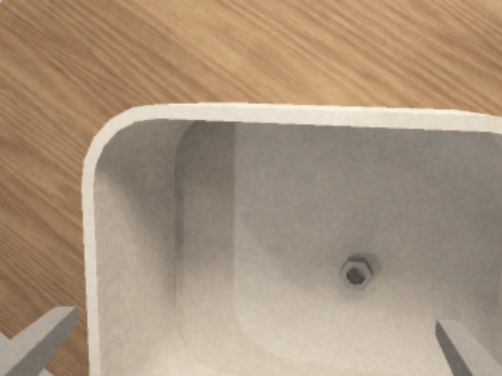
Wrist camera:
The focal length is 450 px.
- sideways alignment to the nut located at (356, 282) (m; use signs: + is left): -0.047
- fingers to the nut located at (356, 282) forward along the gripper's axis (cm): 11.3
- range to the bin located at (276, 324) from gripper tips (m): 0.148
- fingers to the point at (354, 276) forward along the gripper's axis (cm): 11.8
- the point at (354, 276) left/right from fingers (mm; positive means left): -47
